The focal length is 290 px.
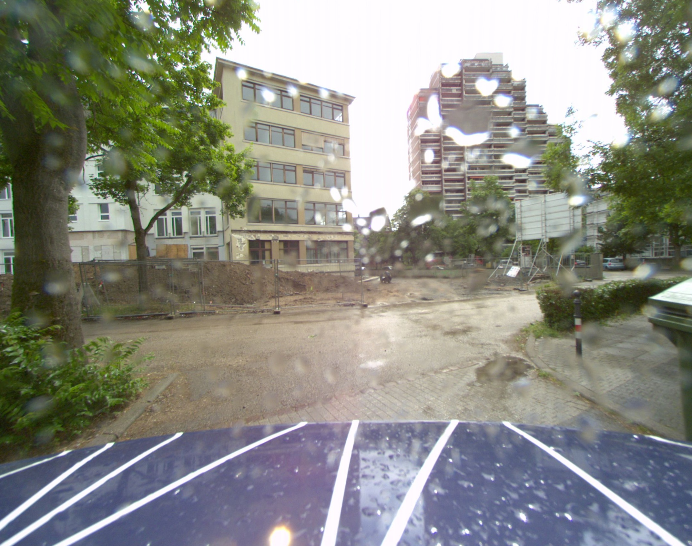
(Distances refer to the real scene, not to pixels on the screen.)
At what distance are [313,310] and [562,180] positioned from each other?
9.55 meters

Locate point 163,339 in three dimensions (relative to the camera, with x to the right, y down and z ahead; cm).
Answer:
(-470, 173, 775)

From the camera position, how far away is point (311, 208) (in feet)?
112

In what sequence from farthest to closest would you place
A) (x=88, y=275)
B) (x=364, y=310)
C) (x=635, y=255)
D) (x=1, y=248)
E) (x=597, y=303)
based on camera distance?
1. (x=635, y=255)
2. (x=88, y=275)
3. (x=364, y=310)
4. (x=597, y=303)
5. (x=1, y=248)

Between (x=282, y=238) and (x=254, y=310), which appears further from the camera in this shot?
(x=282, y=238)

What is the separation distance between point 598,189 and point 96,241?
128ft

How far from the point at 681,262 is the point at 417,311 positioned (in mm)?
39513

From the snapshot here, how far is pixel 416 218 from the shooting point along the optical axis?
4222 centimetres

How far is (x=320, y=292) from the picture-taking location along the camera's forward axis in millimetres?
19996

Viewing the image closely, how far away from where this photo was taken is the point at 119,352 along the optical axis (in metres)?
6.68

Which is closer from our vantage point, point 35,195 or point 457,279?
point 35,195

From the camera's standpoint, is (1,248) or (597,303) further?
(597,303)

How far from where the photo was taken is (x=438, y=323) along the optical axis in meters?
7.83

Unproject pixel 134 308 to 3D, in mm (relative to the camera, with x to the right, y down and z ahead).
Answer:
(-7952, 1351, 11332)

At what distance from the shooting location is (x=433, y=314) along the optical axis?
9.31 metres

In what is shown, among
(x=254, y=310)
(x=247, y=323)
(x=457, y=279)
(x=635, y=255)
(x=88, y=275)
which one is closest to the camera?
(x=247, y=323)

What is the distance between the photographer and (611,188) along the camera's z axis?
285 inches

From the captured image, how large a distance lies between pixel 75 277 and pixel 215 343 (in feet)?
50.3

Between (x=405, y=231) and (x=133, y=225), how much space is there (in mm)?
40004

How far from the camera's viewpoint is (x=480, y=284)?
1895cm

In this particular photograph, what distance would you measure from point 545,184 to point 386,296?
8424mm

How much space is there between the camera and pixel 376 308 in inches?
442

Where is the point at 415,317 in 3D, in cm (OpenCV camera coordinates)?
(213, 137, 889)
